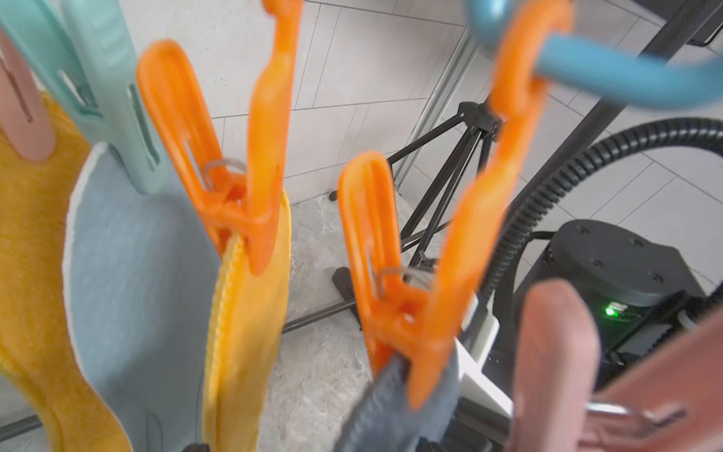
Prompt: distance camera the spot at pixel (x=639, y=258)
Response: 8.1 inches.

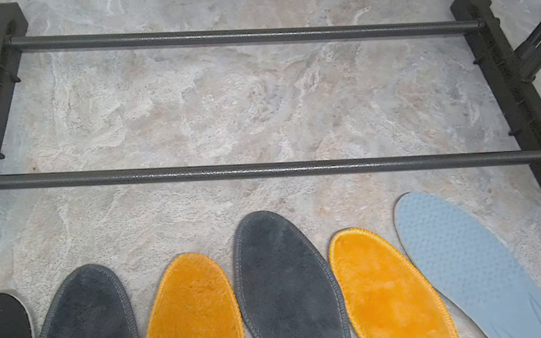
Prompt: distance camera the spot at pixel (x=320, y=205)
Response: 13.5 inches.

